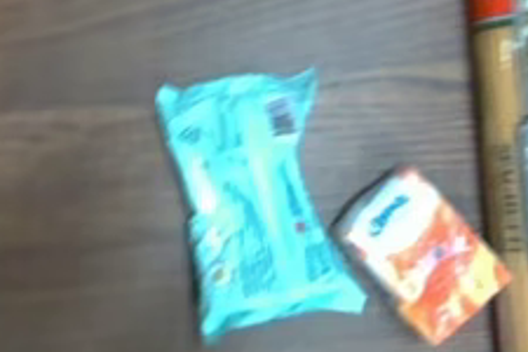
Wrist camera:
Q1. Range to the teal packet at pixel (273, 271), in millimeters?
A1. 376 millimeters

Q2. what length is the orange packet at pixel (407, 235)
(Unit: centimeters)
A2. 7.5 centimeters

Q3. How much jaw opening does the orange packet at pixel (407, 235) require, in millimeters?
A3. 50 millimeters

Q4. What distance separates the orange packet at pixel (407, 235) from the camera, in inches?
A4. 14.8 inches

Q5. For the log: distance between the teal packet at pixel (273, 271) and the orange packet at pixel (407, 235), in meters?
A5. 0.069 meters

